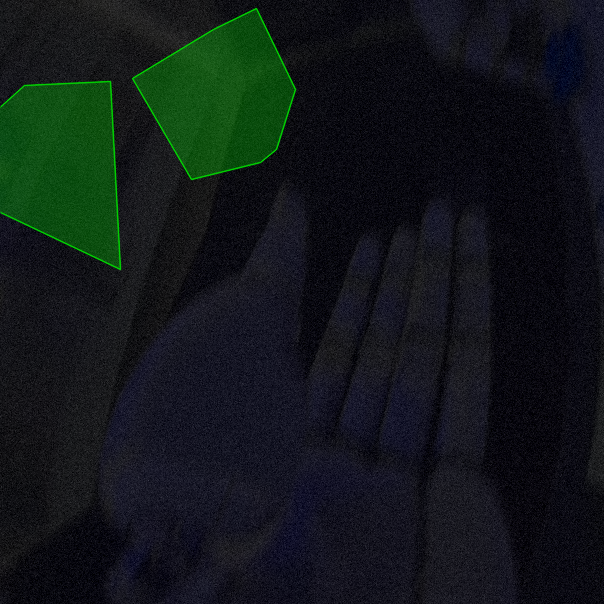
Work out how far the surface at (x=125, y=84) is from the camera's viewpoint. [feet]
5.4 feet
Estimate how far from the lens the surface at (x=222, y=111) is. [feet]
4.7 feet
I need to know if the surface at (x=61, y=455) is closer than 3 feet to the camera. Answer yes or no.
no
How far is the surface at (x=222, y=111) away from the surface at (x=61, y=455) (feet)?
7.6 feet
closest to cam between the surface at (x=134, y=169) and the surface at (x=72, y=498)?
the surface at (x=72, y=498)
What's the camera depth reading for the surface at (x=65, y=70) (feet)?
3.7 feet
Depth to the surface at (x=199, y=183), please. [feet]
4.4 feet
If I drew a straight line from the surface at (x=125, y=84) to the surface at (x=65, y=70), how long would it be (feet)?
1.9 feet
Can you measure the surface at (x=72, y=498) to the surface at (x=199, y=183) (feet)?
6.5 feet
